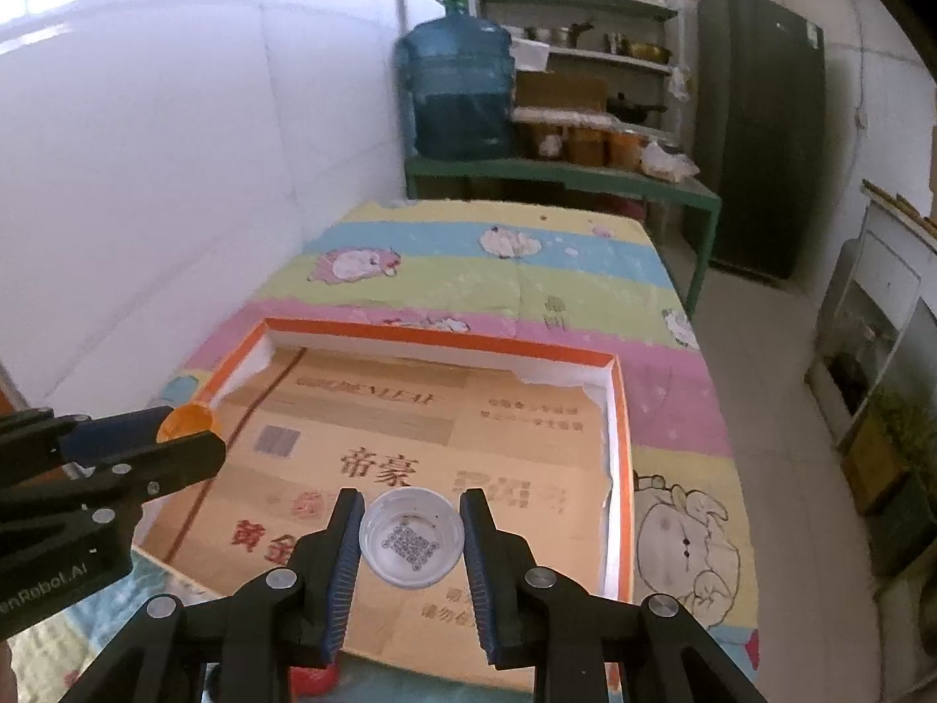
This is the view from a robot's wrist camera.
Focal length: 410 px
Please compute the straight-line distance between the white cap at 409,528 and the shallow orange-rimmed cardboard tray at 321,406. Use m. No need to be exact.
Approx. 0.19 m
From where this photo was taken, how far away is the white cap at 409,528 (m)? No need to be exact.
Approx. 0.12 m
teleop here, will the white cap at 409,528 fit between the pads at 0.06 m open?
Yep
Give me the range from the camera to the shallow orange-rimmed cardboard tray at 321,406. Use m. No need to be exact.
Approx. 0.30 m
